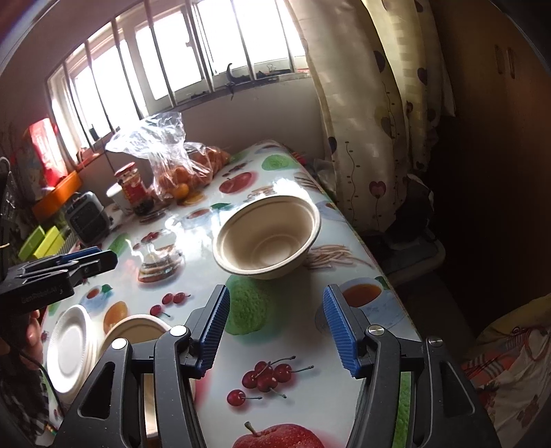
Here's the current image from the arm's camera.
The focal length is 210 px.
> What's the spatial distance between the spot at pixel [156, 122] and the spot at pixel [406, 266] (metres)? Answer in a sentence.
Measured point to point, the spot at pixel [156, 122] and the spot at pixel [406, 266] are 0.86 m apart.
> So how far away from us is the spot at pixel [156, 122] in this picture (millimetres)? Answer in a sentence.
From where the picture was taken, the spot at pixel [156, 122] is about 458 mm away.
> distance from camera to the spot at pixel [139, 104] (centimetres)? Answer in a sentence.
The estimated depth of the spot at pixel [139, 104] from the camera is 56 cm.
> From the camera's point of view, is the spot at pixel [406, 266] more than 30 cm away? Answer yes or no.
Yes.
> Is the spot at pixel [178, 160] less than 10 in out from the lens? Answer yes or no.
No.
